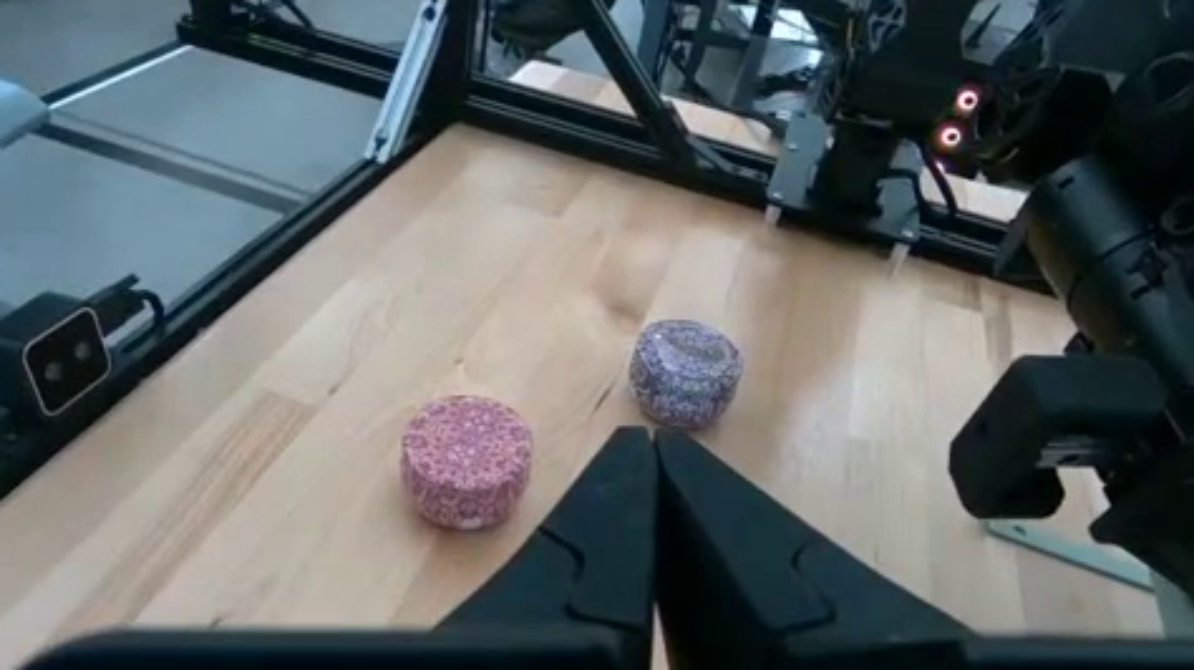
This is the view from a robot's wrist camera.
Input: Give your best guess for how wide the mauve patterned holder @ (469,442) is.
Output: Probably around 5.9 centimetres.
